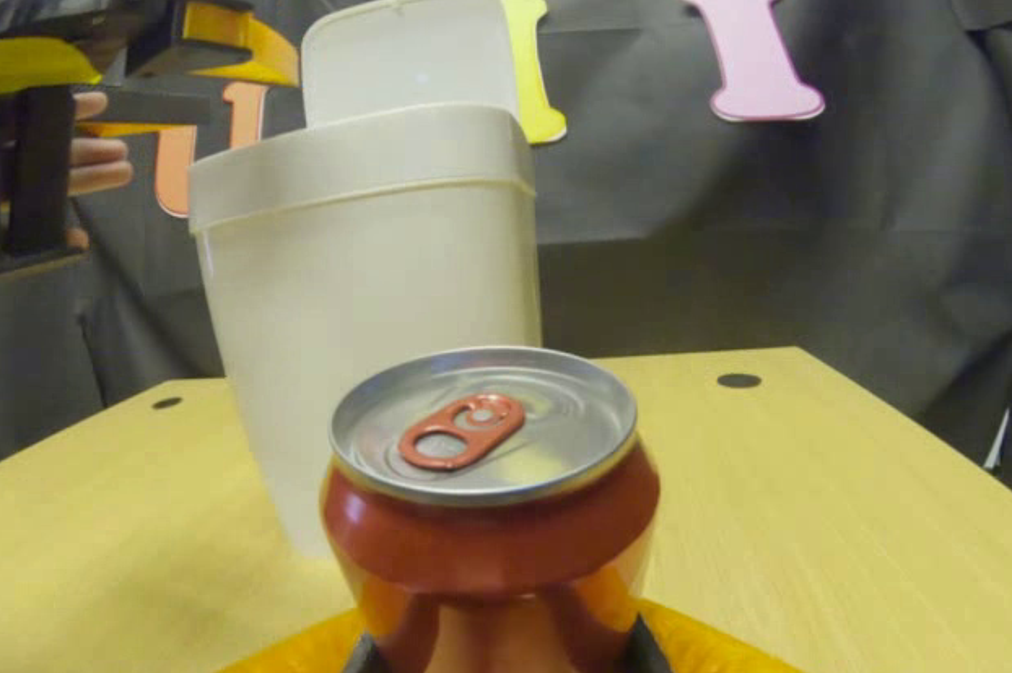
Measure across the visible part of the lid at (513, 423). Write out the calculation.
Real size ≈ 5.4 cm
Edge pixels: (330, 438), (635, 414)
Size in the image = √((635 − 330)² + (438 − 414)²) = 306 px
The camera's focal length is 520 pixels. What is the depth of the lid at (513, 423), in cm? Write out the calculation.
Distance = focal length × real size ÷ size in the image = 520 × 5.4 ÷ 306 = 9.2 cm
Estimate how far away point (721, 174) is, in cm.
61.3
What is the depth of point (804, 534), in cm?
29.0
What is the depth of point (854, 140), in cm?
53.7
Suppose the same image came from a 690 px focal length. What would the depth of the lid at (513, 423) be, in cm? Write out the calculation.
Distance = focal length × real size ÷ size in the image = 690 × 5.4 ÷ 306 = 12.2 cm
